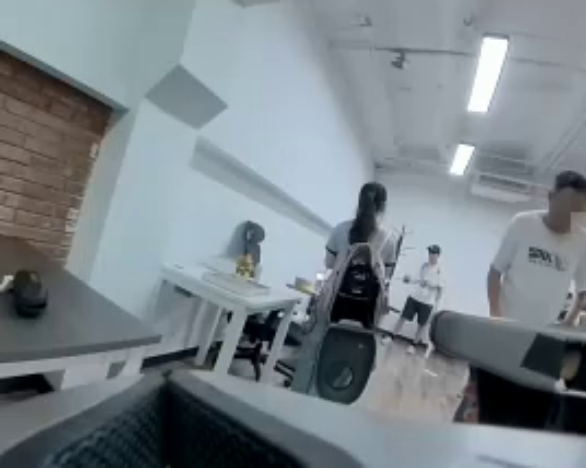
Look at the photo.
**Question:** the depth at the spot at [101, 5] in centimeters?
**Answer:** Around 94.2 cm.

**Question:** does the spot at [204, 191] sit closer to the lens than the spot at [71, 346] does
**Answer:** No.

**Question:** From the camera, how far is the spot at [116, 95] in centimeters?
**Answer:** Around 112.3 cm.

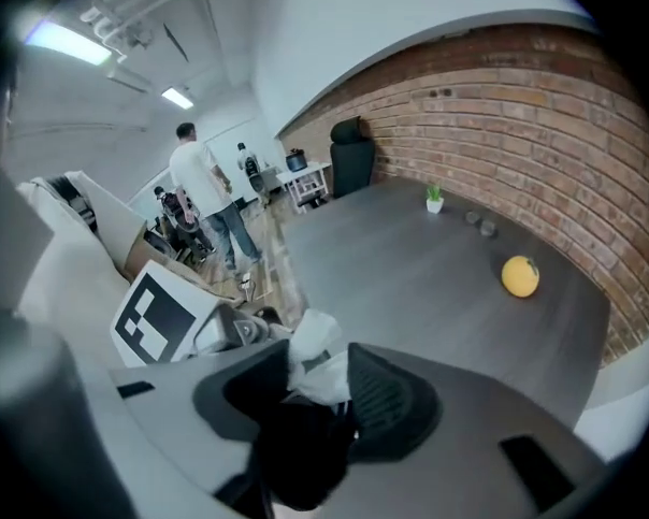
**Question:** the depth at the spot at [288, 306] in centimeters?
**Answer:** Around 130.6 cm.

**Question:** does the spot at [208, 345] sit closer to the lens than the spot at [397, 228] does
**Answer:** Yes.

**Question:** From the camera, how far is the spot at [331, 302] in centimeters?
**Answer:** Around 41.3 cm.

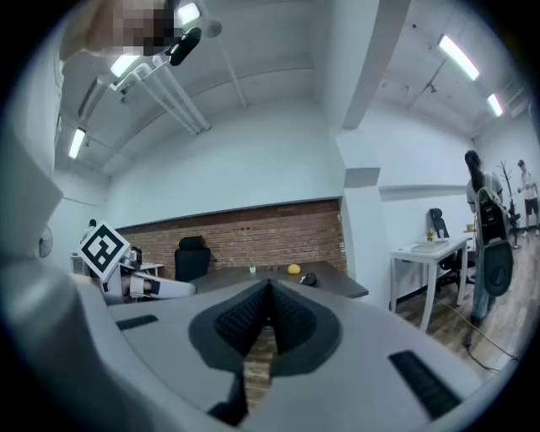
**Question:** the depth at the black chair at [191, 256] in centimeters?
**Answer:** Around 132.0 cm.

**Question:** does the spot at [365, 307] sit closer to the lens than the spot at [366, 153] does
**Answer:** Yes.

**Question:** From the camera, how far is the spot at [306, 219] in centimeters?
**Answer:** Around 136.2 cm.

